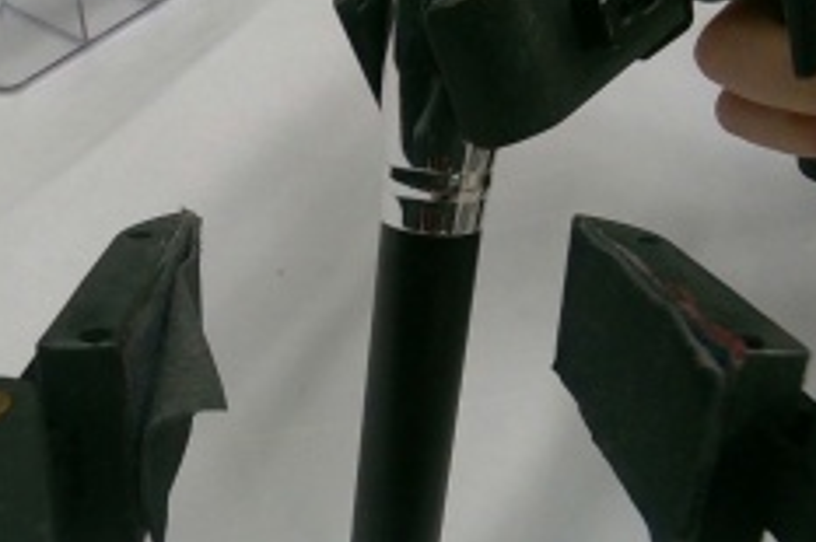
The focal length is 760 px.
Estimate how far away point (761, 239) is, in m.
0.267
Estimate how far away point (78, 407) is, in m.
0.068
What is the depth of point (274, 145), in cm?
28.4
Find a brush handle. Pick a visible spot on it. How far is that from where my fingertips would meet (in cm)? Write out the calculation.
Where the fingertips would meet: at (373, 288), depth ≈ 11.4 cm
Brush handle: at (429, 264), depth ≈ 11.6 cm
Ahead = object depth − fingertip depth = 11.6 − 11.4 = 0.2 cm
Right of the fingertips ≈ 0.9 cm
Down from the fingertips ≈ -0.4 cm
Total distance = √(ahead² + right² + down²) = √(0.2² + 0.9² + (-0.4)²) = 1.0 cm
